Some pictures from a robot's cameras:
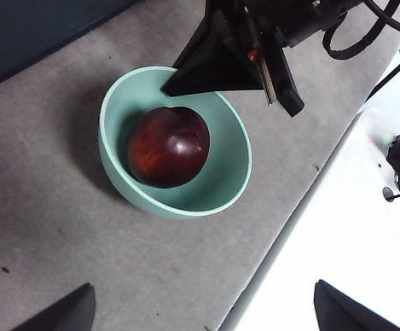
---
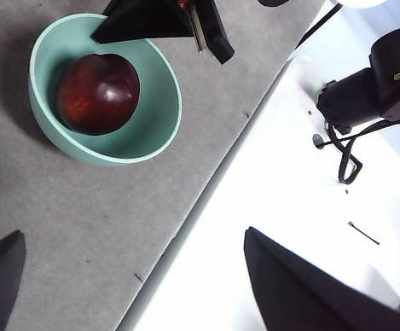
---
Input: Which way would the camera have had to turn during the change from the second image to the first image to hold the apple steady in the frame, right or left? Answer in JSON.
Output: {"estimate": "right"}
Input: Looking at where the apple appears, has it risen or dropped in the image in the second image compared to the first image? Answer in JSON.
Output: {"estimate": "risen"}
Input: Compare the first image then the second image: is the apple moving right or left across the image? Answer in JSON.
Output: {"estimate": "left"}
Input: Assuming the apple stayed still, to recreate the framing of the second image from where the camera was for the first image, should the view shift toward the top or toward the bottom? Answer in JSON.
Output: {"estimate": "toward the bottom"}
